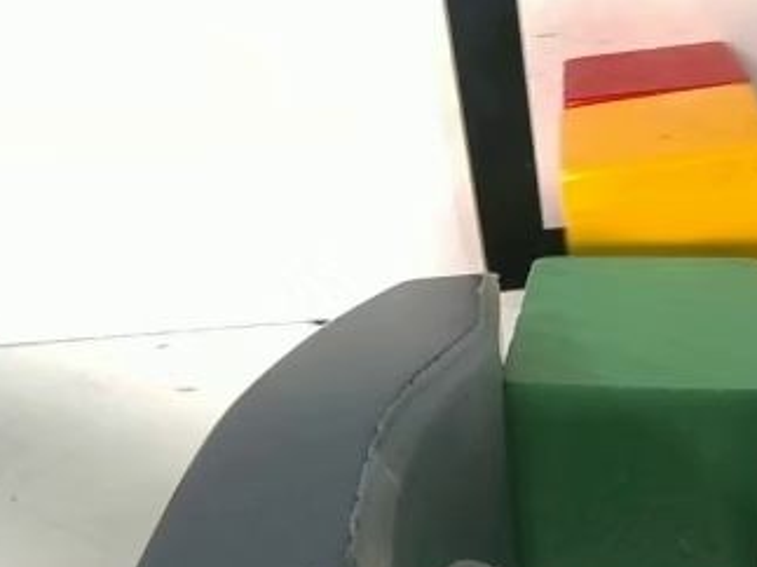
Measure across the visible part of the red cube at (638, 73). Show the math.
True size: about 4.1 cm
Endpoints: (563, 84), (739, 59)
Apparent size = sqrt((739 - 563)^2 + (84 - 59)^2) = 178 px
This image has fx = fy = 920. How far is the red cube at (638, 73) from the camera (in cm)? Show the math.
Distance = focal length * true size / apparent size = 920 * 4.1 / 178 = 21.2 cm
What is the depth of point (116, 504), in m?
0.321
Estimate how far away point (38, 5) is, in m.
0.232
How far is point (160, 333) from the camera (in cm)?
28.2
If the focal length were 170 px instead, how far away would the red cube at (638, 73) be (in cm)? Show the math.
Distance = focal length * true size / apparent size = 170 * 4.1 / 178 = 3.9 cm
